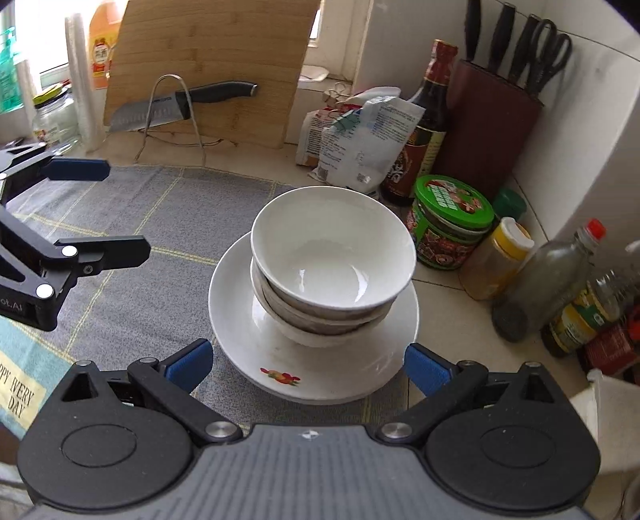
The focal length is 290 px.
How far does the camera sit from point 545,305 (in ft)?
0.780

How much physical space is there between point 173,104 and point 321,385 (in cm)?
42.1

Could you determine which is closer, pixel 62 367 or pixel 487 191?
pixel 62 367

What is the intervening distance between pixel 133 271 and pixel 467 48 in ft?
1.649

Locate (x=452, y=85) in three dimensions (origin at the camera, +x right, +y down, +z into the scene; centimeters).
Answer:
(18.6, -24.7, 29.7)

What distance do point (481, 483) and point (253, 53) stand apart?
1.466 feet

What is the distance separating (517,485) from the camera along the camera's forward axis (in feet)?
0.104

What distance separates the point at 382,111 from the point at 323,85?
0.171 metres

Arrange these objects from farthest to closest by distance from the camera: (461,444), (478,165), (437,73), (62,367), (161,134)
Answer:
(161,134)
(478,165)
(437,73)
(62,367)
(461,444)

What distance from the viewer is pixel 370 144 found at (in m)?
0.353

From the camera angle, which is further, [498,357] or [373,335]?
[498,357]

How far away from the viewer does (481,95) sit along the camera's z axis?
0.889 ft

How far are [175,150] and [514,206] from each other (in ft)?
1.698

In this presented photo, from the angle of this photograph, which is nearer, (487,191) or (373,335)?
(373,335)

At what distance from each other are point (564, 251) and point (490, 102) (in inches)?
7.88

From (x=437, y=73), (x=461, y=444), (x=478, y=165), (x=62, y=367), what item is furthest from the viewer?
(x=478, y=165)

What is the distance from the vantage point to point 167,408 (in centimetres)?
6.2

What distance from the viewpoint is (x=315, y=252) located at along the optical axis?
0.766ft

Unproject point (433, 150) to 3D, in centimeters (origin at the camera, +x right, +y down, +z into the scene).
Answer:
(15.9, -16.1, 33.7)

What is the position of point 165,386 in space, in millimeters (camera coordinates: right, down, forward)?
(-41, 32, 73)

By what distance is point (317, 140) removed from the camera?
0.409 metres

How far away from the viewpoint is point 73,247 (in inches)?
4.08

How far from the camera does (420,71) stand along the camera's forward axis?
0.346 m
